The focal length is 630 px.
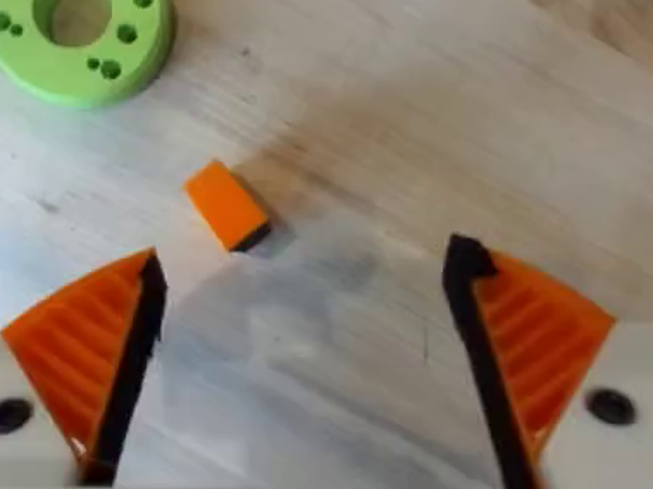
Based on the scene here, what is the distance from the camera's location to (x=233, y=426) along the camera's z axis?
1.066 ft

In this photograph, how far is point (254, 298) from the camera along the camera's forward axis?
33.2cm

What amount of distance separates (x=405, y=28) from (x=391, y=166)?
7.8 centimetres

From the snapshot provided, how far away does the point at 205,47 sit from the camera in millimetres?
341

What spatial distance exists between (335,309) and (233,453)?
9.2cm

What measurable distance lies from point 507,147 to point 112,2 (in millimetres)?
223

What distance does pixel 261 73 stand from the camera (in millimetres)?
343

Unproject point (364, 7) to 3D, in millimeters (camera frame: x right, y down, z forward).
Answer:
(21, -131, 353)

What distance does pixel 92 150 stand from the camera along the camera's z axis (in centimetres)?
32.9

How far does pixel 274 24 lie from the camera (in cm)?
34.7

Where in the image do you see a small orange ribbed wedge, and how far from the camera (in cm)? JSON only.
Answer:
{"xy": [228, 209], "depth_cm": 29.1}

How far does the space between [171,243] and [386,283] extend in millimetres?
117

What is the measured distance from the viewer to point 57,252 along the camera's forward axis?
32.2cm

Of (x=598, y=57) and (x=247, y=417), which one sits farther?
(x=598, y=57)

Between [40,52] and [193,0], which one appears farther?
[193,0]

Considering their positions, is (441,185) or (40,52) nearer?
(40,52)

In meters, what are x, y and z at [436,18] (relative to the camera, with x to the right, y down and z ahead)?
(0.061, -0.126, 0.357)

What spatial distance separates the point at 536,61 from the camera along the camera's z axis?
0.36m
